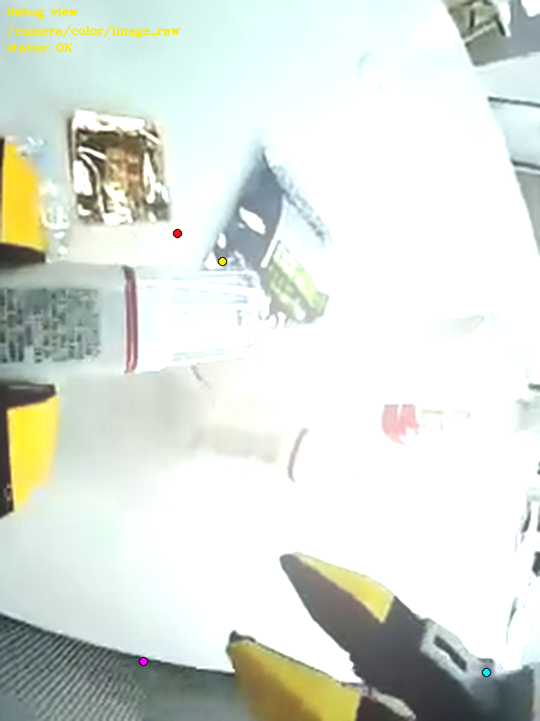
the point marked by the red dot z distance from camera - 274 mm
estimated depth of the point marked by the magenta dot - 249 mm
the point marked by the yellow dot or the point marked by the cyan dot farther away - the point marked by the yellow dot
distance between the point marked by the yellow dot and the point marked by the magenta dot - 263 mm
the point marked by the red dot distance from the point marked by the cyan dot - 291 mm
